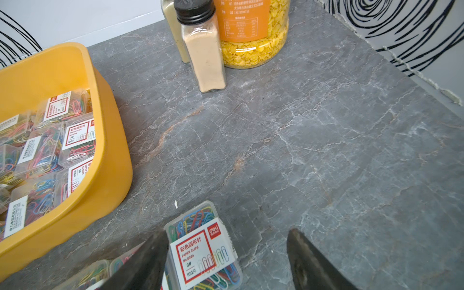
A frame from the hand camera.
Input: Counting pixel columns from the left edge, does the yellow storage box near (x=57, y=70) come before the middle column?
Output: yes
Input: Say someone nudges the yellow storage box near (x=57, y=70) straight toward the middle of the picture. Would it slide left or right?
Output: right
